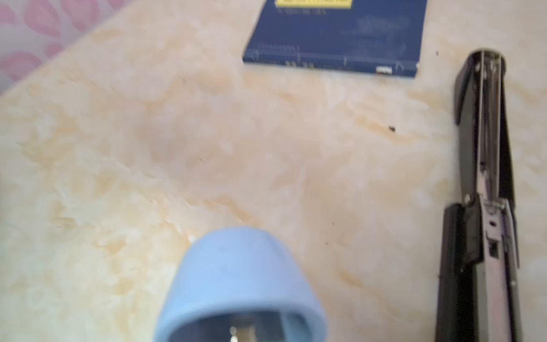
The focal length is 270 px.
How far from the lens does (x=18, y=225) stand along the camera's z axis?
24.5 centimetres

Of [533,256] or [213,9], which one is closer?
[533,256]

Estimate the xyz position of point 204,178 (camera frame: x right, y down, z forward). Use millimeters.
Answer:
(-67, 7, 256)

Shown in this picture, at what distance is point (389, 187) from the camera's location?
0.776ft

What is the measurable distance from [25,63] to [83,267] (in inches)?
16.77

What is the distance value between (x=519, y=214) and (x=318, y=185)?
140 mm

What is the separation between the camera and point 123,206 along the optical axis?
24.7 centimetres

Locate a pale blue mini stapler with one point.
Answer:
(239, 281)

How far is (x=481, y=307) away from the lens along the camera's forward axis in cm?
16.7

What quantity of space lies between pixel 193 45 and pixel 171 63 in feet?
0.127

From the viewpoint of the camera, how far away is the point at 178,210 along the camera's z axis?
0.788ft

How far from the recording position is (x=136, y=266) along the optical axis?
0.216m

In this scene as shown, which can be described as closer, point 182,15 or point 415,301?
point 415,301

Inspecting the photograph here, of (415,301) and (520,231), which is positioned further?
(520,231)

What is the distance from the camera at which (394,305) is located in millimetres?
192

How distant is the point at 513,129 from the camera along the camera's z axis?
25.7 cm

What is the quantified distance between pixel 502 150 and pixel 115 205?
32.0 centimetres

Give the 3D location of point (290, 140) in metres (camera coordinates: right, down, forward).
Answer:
(0.015, -0.027, 0.270)
